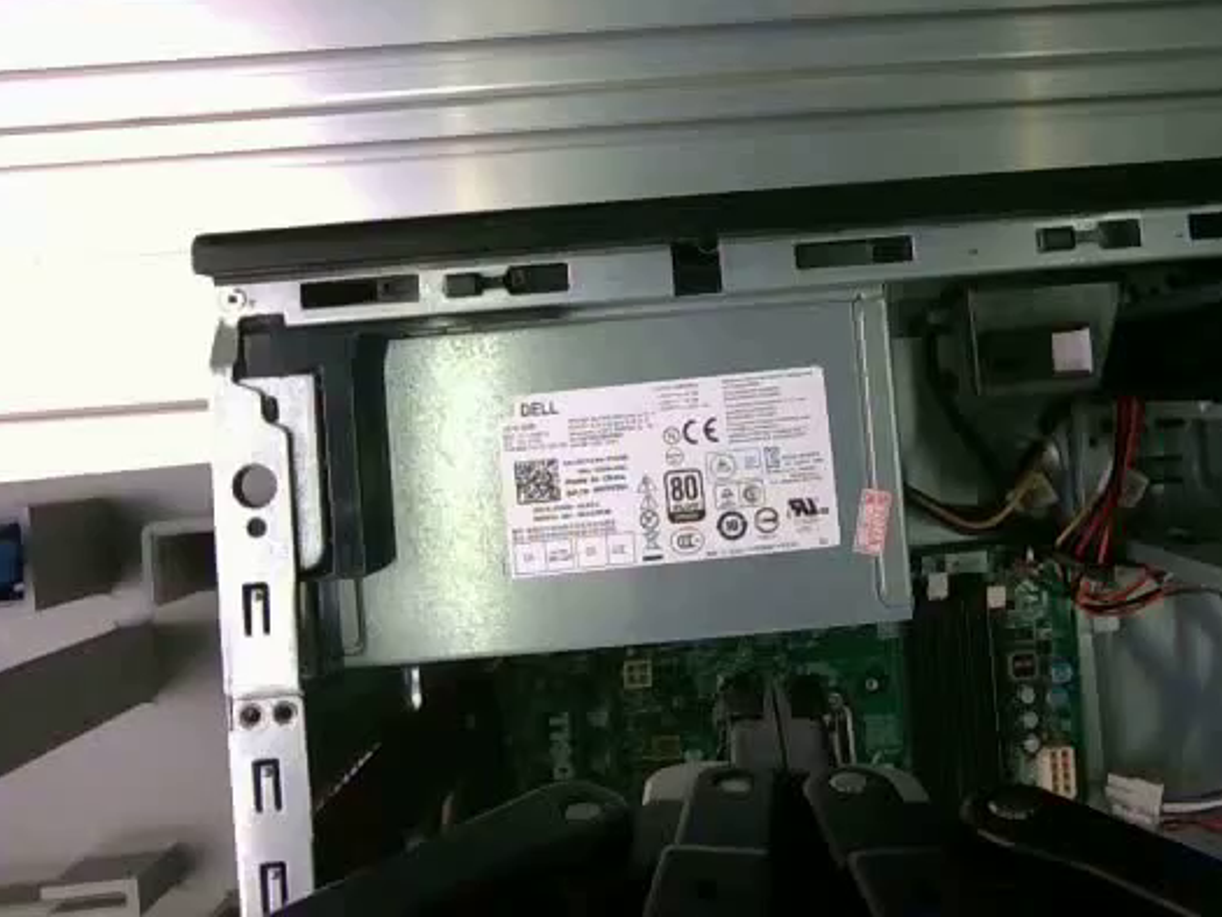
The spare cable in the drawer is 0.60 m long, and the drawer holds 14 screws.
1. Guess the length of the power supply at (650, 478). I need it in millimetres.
Roughly 119mm
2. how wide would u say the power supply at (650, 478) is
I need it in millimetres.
Roughly 76mm
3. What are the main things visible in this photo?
An open computer case with a labelled Dell power supply, a green circuit board, coloured wires and dark gripper fingers.
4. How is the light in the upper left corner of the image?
Very bright and overexposed
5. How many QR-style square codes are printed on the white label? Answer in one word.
One
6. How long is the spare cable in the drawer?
0.60 m
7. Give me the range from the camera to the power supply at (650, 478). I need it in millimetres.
Roughly 216mm
